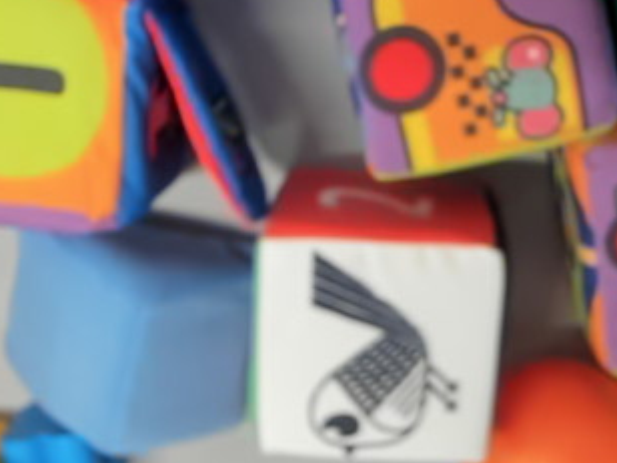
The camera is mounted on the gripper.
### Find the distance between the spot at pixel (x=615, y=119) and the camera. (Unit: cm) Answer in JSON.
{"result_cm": 29.7}

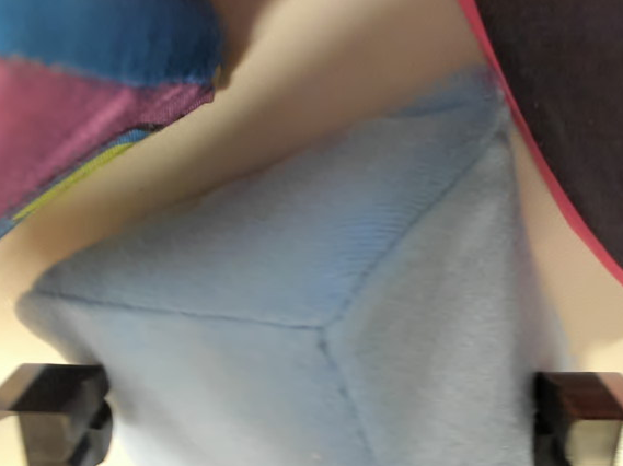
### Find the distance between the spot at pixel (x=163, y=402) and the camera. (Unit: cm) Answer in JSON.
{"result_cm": 9.4}

